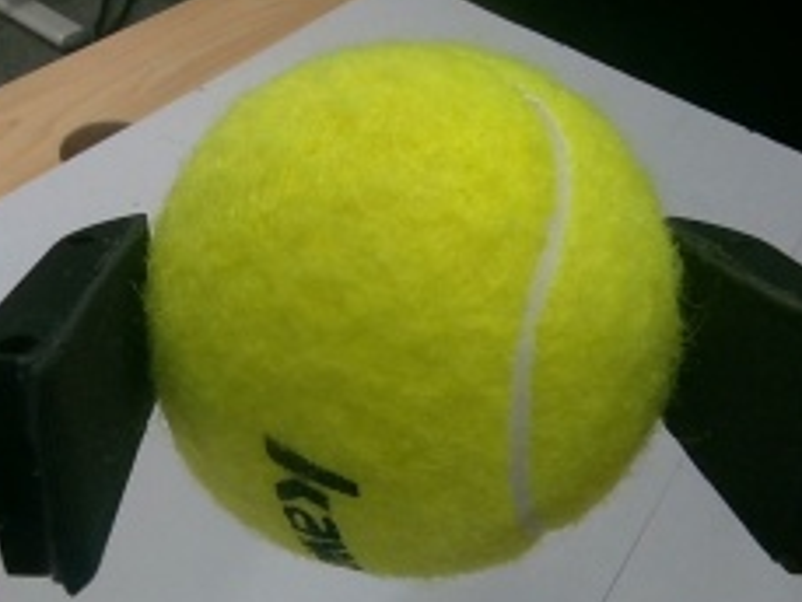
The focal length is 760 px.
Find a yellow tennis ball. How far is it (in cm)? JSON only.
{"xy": [411, 306], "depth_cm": 7.9}
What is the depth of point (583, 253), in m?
0.081
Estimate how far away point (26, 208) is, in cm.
34.1
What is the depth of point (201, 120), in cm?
39.6
